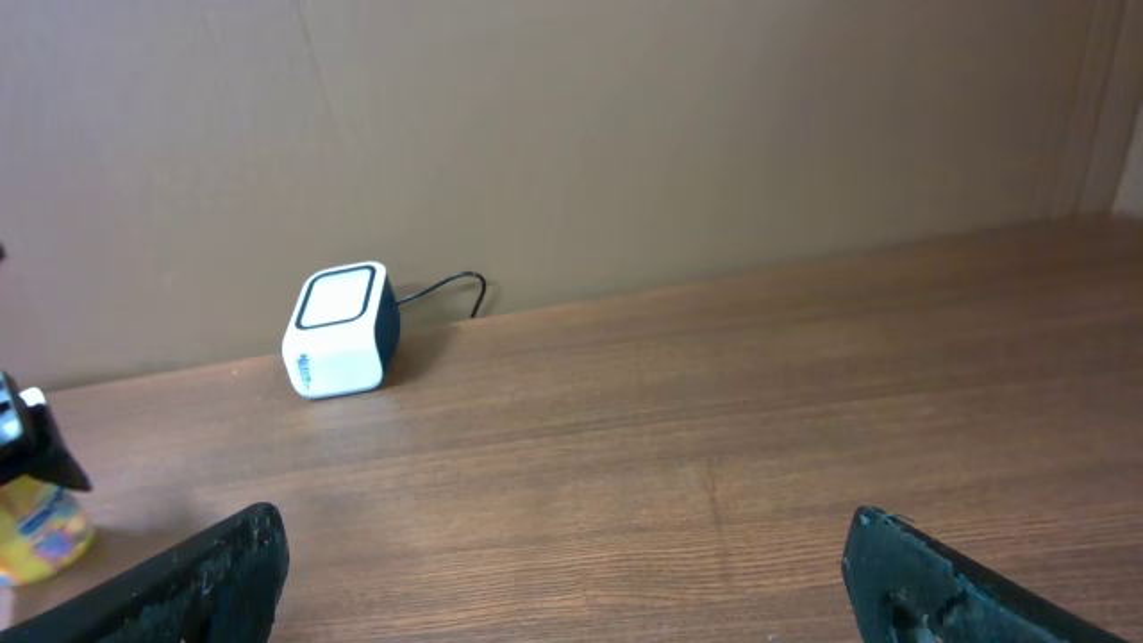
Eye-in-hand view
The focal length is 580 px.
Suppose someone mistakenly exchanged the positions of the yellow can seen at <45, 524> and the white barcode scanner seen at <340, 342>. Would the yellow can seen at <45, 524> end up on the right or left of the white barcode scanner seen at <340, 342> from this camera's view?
Right.

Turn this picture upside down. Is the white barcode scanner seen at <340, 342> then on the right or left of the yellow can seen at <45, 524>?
Left.

